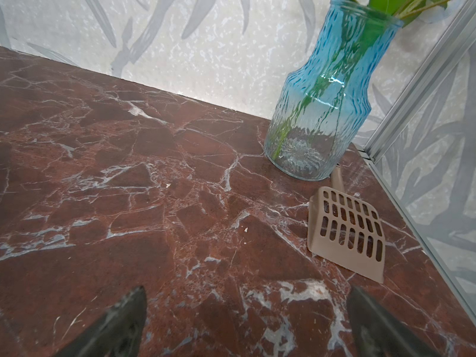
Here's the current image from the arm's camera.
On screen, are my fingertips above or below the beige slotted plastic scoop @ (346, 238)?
Below.
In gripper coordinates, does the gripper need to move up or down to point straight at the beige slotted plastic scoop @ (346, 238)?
Down.
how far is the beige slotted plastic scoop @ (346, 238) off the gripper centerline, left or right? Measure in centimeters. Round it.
Right: 11 centimeters.
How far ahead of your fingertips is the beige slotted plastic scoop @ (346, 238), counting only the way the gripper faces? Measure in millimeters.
113 millimeters.
